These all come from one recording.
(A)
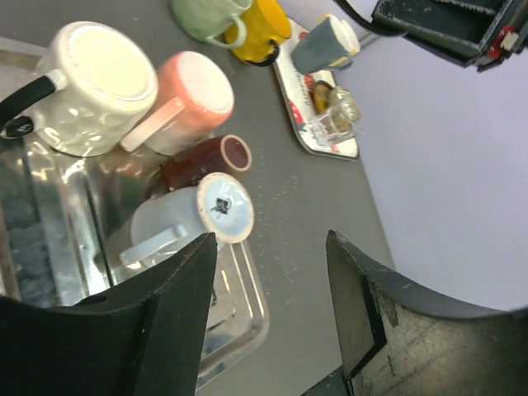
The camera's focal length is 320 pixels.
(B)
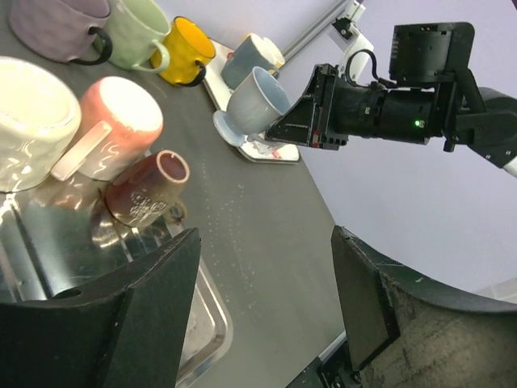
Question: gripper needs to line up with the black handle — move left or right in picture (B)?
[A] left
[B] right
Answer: [A]

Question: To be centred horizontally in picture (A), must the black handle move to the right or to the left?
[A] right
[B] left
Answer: [A]

